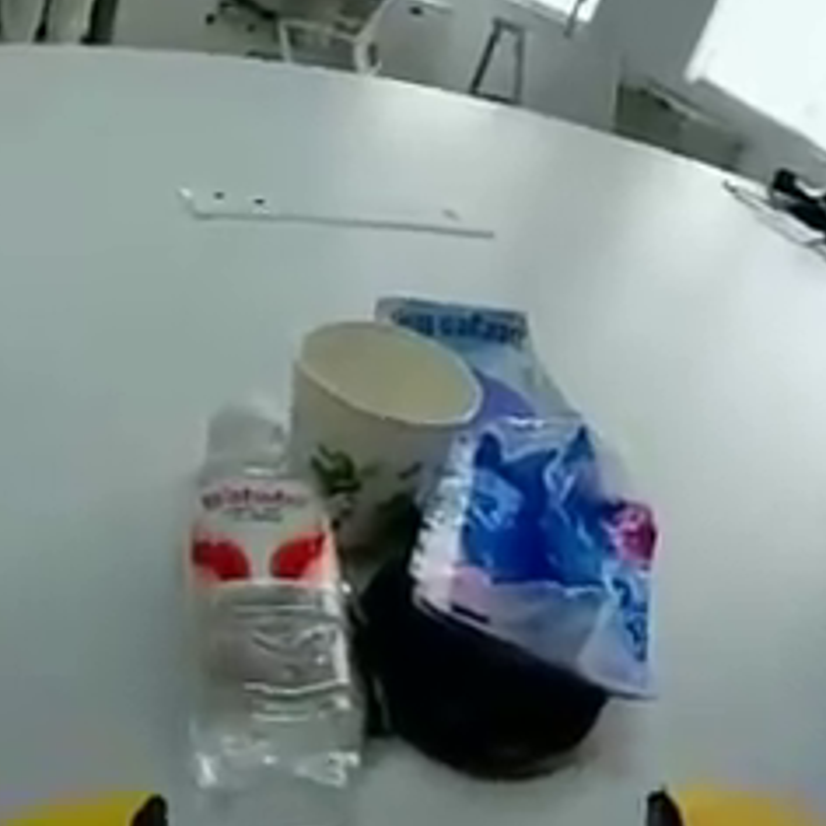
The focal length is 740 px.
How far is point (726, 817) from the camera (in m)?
0.091
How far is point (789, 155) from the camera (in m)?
2.323
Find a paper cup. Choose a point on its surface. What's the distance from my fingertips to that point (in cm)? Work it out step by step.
Where the fingertips would meet: pixel (395, 764), depth ≈ 12.4 cm
Paper cup: pixel (358, 411), depth ≈ 26.0 cm
Forward = object depth − fingertip depth = 26.0 − 12.4 = 13.6 cm
Right of the fingertips ≈ -1.6 cm
Down from the fingertips ≈ -7.4 cm
Straight-line distance = √(forward² + right² + down²) = √(13.6² + (-1.6)² + (-7.4)²) = 15.6 cm
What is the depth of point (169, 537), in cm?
29.1
